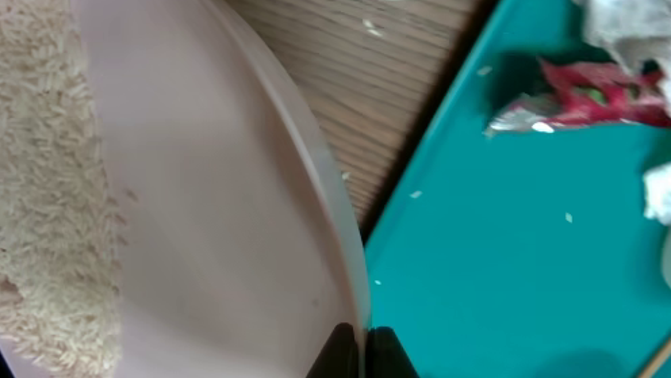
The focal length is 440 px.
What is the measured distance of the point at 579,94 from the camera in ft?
0.559

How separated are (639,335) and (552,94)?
0.258 m

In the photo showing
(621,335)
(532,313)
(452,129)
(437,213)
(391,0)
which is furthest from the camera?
(621,335)

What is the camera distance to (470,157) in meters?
0.241

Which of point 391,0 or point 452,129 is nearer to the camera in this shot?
point 391,0

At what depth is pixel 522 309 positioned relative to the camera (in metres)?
0.295

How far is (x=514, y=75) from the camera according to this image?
225mm

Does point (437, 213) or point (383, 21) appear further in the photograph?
point (437, 213)

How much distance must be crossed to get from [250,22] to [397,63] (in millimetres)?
72

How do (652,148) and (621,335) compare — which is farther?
(621,335)

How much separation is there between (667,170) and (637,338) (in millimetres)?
153

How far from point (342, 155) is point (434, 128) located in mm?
50

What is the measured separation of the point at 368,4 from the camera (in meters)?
0.204

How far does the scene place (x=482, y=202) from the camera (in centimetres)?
25.5

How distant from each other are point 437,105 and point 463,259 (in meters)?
0.100

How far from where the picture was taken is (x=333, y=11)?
0.667ft

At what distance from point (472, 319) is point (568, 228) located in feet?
0.284

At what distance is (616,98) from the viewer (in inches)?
6.85

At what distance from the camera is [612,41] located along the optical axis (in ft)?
0.671

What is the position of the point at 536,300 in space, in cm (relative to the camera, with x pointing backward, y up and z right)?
(-29.3, -7.6, 13.9)

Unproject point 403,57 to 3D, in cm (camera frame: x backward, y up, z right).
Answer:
(-21.6, 6.5, 3.4)

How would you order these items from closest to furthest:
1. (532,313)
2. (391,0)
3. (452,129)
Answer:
(391,0) → (452,129) → (532,313)

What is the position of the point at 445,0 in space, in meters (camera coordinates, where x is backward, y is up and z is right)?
(-0.208, 0.090, 0.053)
